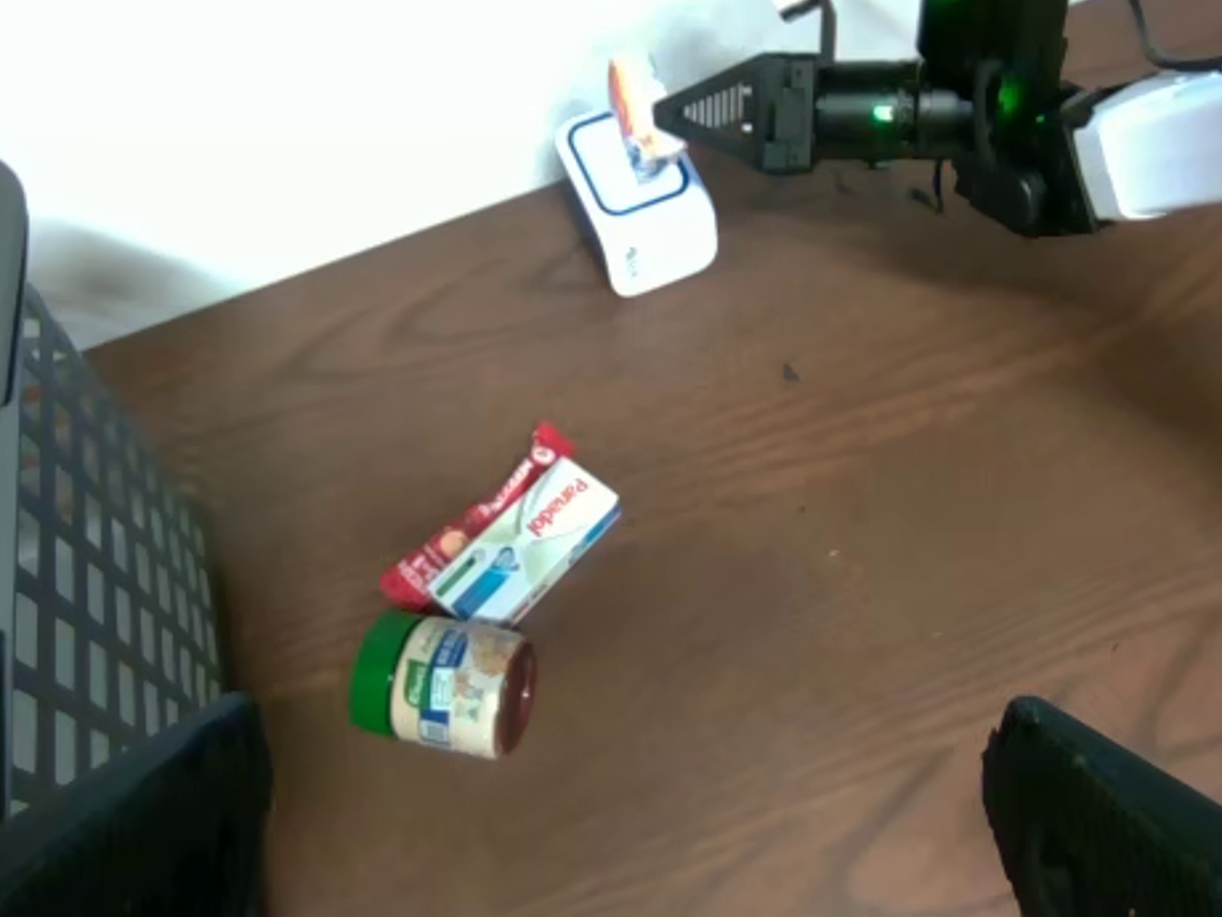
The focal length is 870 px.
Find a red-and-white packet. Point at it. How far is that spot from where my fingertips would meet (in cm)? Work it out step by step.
Where the fingertips would meet: pixel (613, 745), depth ≈ 9.5 cm
Red-and-white packet: pixel (410, 575), depth ≈ 54.0 cm
Ahead = object depth - fingertip depth = 54.0 - 9.5 = 44.5 cm
Right of the fingertips ≈ -13.1 cm
Down from the fingertips ≈ 5.1 cm
Distance = √(ahead² + right² + down²) = √(44.5² + (-13.1)² + 5.1²) = 46.7 cm
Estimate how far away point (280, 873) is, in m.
0.465
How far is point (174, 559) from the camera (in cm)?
46.1
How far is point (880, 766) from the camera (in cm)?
46.9
